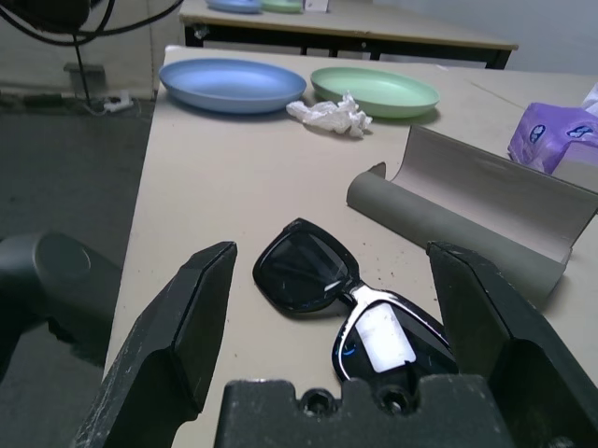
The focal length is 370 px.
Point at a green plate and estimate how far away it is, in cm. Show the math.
Location: (385, 93)
Edge pixels: (312, 84), (437, 102)
Apparent size = √((437 − 312)² + (102 − 84)²) = 126 px
Physical size ≈ 17.8 cm
Distance = focal length × physical size ÷ apparent size = 370 × 17.8 ÷ 126 = 52.3 cm
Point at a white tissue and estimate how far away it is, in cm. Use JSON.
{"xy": [327, 116], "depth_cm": 41.7}
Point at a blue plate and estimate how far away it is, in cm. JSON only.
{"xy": [229, 86], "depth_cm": 50.7}
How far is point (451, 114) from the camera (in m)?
0.54
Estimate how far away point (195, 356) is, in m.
0.09
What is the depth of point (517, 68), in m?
1.83
